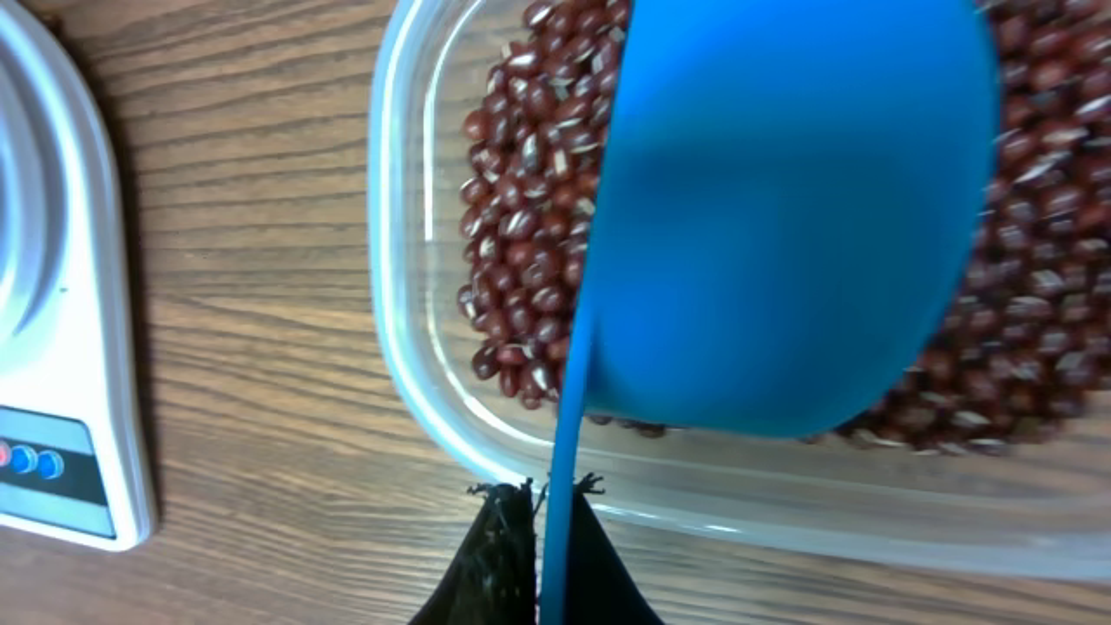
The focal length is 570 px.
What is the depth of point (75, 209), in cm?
19.4
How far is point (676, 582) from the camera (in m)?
0.19
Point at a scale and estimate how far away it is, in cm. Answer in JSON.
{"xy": [75, 474], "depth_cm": 22.1}
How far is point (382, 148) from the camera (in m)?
0.11
